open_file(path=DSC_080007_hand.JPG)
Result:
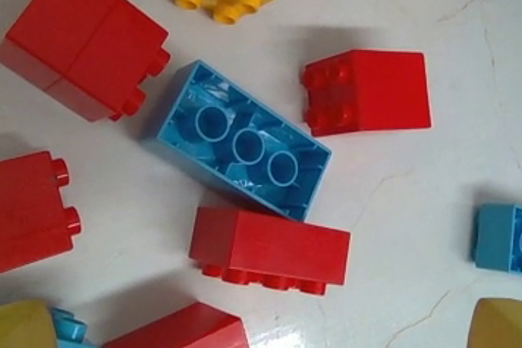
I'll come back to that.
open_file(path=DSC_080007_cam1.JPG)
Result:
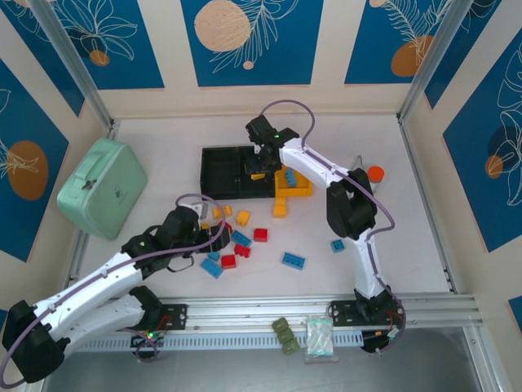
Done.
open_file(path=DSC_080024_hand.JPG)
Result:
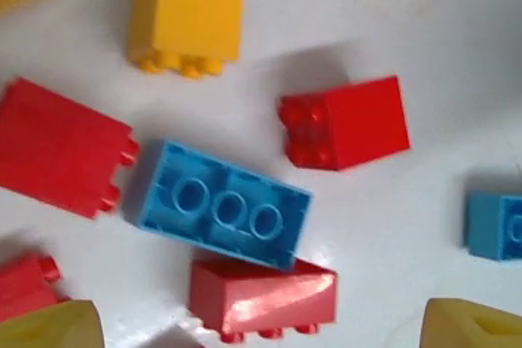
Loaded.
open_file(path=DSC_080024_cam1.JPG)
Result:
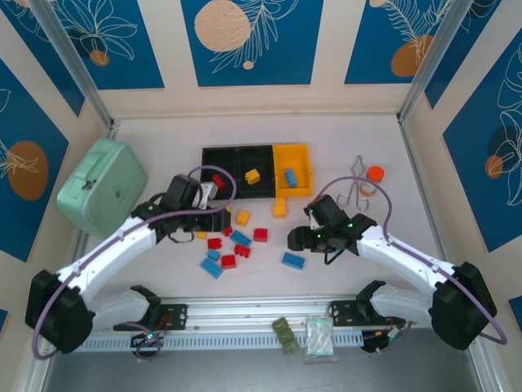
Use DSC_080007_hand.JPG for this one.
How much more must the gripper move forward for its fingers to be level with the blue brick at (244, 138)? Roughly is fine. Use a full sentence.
Measured along the approach axis, the fingertips are short of the blue brick at (244, 138) by 0.12 meters.
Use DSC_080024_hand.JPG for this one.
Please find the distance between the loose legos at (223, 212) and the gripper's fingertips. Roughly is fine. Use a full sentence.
The gap from the gripper tips to the loose legos at (223, 212) is around 0.12 meters.
